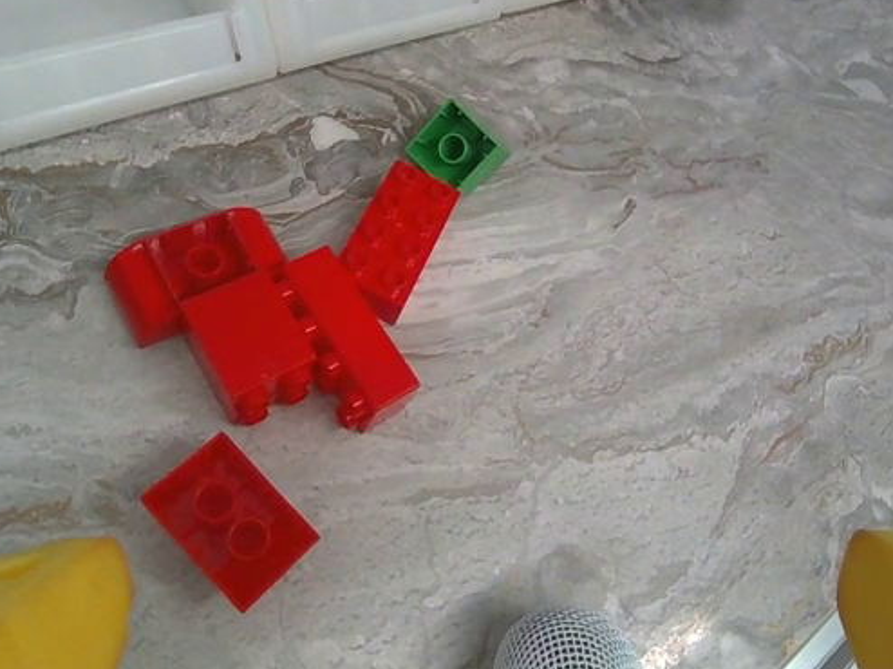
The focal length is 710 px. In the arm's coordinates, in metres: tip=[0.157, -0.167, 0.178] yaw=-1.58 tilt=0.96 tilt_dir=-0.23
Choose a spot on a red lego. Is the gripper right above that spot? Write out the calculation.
Red lego: pixel (364, 369)
Where the gripper would land: (330, 636)
Offset right in the picture ≈ 0.001 m
Offset up in the picture ≈ 0.083 m
Picture right, in the arm's axes = (cos(yaw), sin(yaw)) = (cos(-1.58), sin(-1.58)) = (-0.009, -1.000)
Picture up, in the arm's axes = (-sin(yaw), cos(yaw)) = (1.000, -0.009)
Move = offset right * picture right + offset up * picture up = 0.001 * (-0.009, -1.000) + 0.083 * (1.000, -0.009) = (0.083, -0.002) m
Target = tip + move = (0.157, -0.167) + (0.083, -0.002) = (0.240, -0.169) m
Length of the move = sqrt(0.083^2 + (-0.002)^2) = 0.083 m
Lined up (within 0.02 m)? 0.083 >= 0.02, so no
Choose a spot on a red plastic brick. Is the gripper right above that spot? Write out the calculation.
Red plastic brick: pixel (216, 505)
Where the gripper would land: (330, 636)
Offset right in the picture ≈ -0.041 m
Offset up in the picture ≈ 0.036 m
Picture right, in the arm's axes = (cos(yaw), sin(yaw)) = (cos(-1.58), sin(-1.58)) = (-0.009, -1.000)
Picture up, in the arm's axes = (-sin(yaw), cos(yaw)) = (1.000, -0.009)
Move = offset right * picture right + offset up * picture up = -0.041 * (-0.009, -1.000) + 0.036 * (1.000, -0.009) = (0.036, 0.041) m
Target = tip + move = (0.157, -0.167) + (0.036, 0.041) = (0.193, -0.126) m
Length of the move = sqrt(0.036^2 + 0.041^2) = 0.055 m
Lined up (within 0.02 m)? 0.055 >= 0.02, so no
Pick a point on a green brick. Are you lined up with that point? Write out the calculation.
Green brick: pixel (456, 149)
Where the gripper would land: (330, 636)
Offset right in the picture ≈ 0.036 m
Offset up in the picture ≈ 0.199 m
Picture right, in the arm's axes = (cos(yaw), sin(yaw)) = (cos(-1.58), sin(-1.58)) = (-0.009, -1.000)
Picture up, in the arm's axes = (-sin(yaw), cos(yaw)) = (1.000, -0.009)
Move = offset right * picture right + offset up * picture up = 0.036 * (-0.009, -1.000) + 0.199 * (1.000, -0.009) = (0.199, -0.038) m
Target = tip + move = (0.157, -0.167) + (0.199, -0.038) = (0.356, -0.205) m
Length of the move = sqrt(0.199^2 + (-0.038)^2) = 0.203 m
Lined up (within 0.02 m)? 0.203 >= 0.02, so no
